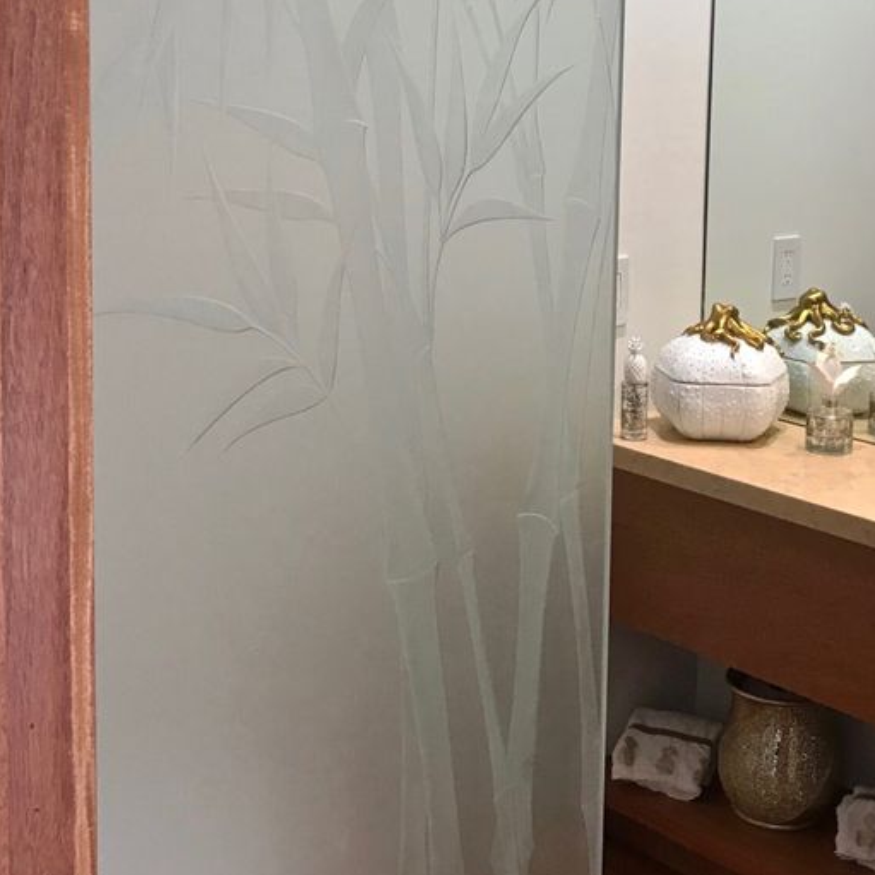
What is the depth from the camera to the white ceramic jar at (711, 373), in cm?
258.8
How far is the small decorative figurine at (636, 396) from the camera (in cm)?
267.8
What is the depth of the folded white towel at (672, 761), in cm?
278.5
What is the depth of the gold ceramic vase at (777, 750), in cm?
263.9
